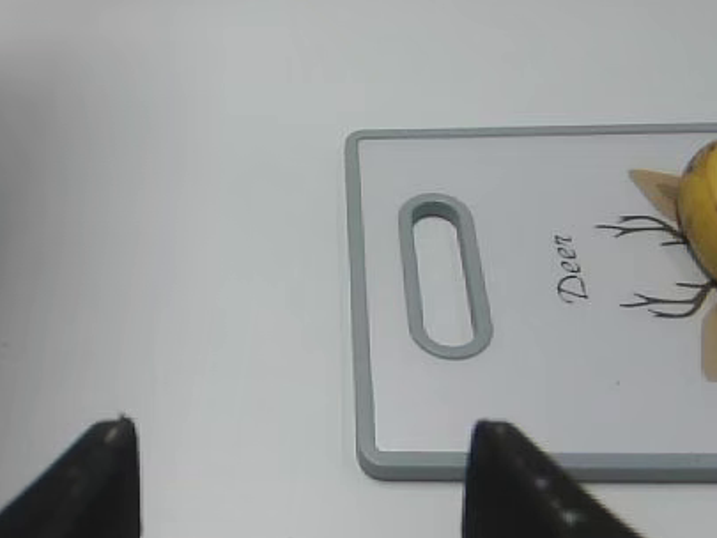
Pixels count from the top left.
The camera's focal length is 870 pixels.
- The spot at x=96, y=515 or the spot at x=229, y=361, farther from camera?
= spot at x=229, y=361
- The spot at x=493, y=374 further away than the spot at x=112, y=170? (Y/N)
= N.
- How far is the spot at x=98, y=315 located from the spot at x=112, y=170 (cm)?
= 11.4
- What's the as-the-crow-flies distance from the spot at x=222, y=315 to the spot at x=96, y=515 (cm)?
= 35.0
- Less than 87 centimetres between the lens and the spot at x=222, y=315? (Y/N)
= Y.
- I'm checking: the spot at x=98, y=315 further than 30 centimetres from the camera? (Y/N)
= Y.
